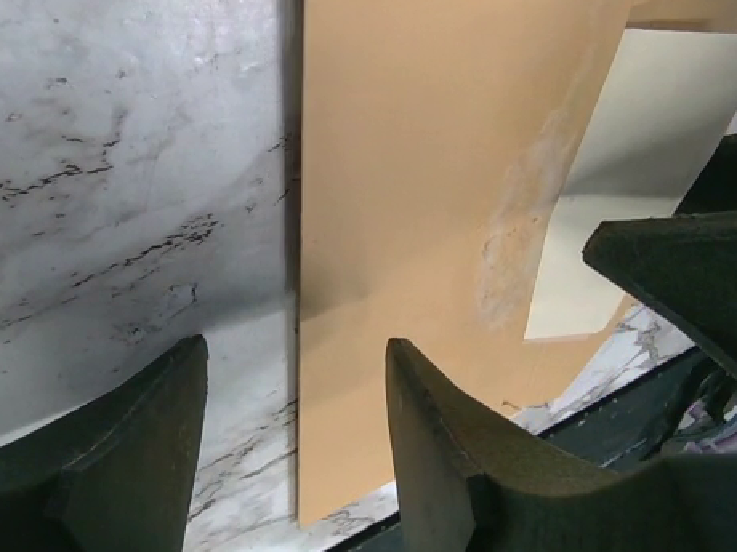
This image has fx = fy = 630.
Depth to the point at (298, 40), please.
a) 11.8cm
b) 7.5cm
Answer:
a) 11.8cm
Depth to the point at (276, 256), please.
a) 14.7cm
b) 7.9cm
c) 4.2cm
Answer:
a) 14.7cm
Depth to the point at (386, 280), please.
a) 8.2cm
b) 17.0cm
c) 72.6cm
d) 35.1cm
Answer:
b) 17.0cm
